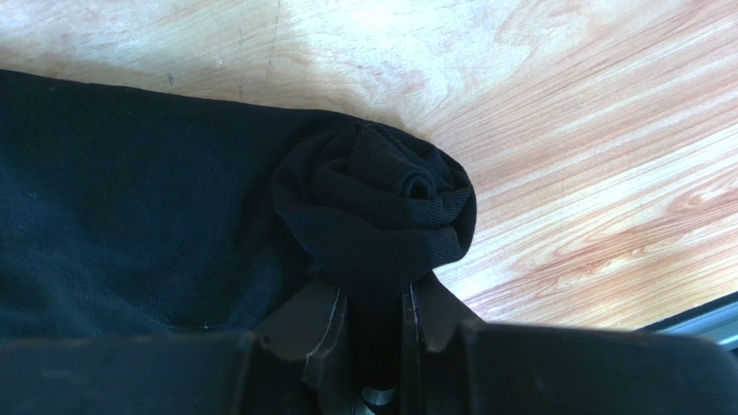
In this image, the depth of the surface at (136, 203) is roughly 13.6 centimetres.
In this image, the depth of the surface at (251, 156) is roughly 13.9 centimetres.
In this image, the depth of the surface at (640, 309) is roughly 22.4 centimetres.
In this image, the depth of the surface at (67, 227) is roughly 13.6 centimetres.
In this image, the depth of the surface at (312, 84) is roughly 13.8 centimetres.
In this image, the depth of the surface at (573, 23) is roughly 14.4 centimetres.
